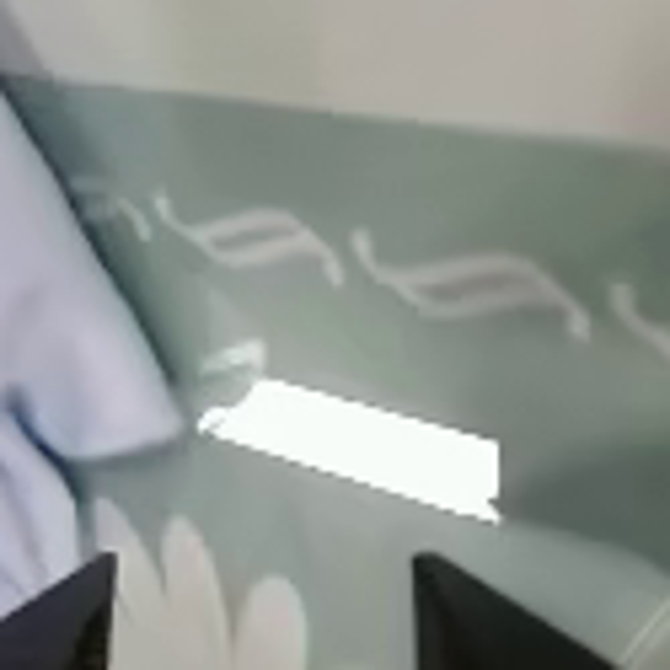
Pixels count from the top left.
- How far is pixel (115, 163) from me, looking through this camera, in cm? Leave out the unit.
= 20
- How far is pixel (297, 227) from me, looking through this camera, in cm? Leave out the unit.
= 18
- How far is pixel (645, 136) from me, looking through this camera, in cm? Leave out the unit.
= 14
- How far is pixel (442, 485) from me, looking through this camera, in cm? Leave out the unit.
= 18
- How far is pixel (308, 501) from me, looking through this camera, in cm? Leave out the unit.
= 20
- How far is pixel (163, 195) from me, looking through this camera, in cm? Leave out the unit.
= 19
